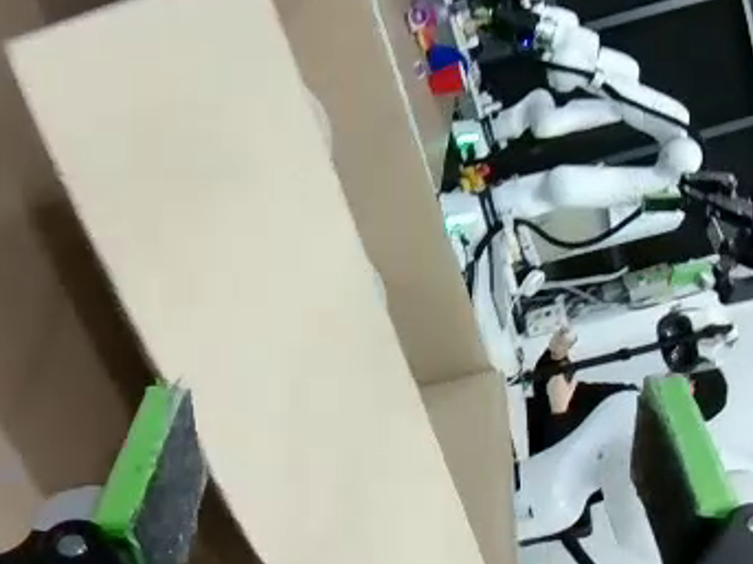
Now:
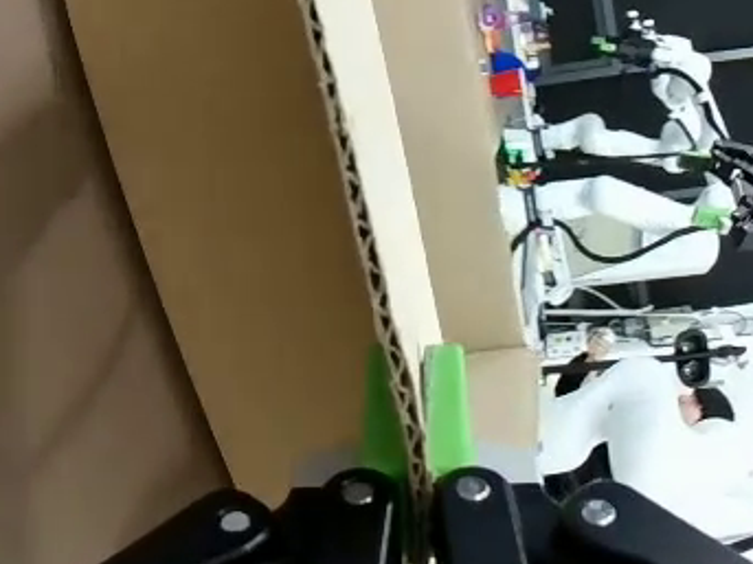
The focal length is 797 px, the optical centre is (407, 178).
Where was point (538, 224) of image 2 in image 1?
[500, 227]
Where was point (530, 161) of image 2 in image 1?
[483, 155]
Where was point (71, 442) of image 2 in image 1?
out of view
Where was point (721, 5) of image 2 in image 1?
out of view
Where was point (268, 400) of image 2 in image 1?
out of view
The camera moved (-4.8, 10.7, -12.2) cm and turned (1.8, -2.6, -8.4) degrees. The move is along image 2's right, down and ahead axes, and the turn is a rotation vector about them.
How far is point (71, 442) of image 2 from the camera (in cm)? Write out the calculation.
Match in image 1: out of view, so can't triangulate
Depth by eye ≈ 21.2 cm
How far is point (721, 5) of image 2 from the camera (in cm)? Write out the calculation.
Match in image 1: out of view, so can't triangulate
Depth by eye ≈ 465.6 cm
